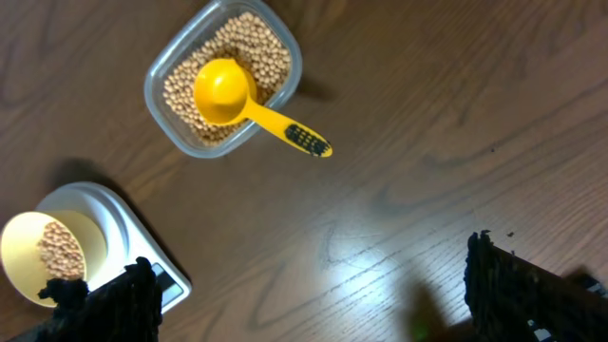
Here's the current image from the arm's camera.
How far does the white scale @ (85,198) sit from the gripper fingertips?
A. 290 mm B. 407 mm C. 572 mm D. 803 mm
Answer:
B. 407 mm
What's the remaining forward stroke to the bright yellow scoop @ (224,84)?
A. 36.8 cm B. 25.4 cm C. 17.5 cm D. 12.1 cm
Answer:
B. 25.4 cm
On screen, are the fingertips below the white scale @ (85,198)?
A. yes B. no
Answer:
A. yes
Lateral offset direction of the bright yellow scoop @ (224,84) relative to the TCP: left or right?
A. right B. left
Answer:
B. left
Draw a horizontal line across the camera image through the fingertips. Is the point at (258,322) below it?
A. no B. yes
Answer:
B. yes
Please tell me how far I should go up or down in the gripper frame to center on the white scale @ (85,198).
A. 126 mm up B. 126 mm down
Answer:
B. 126 mm down
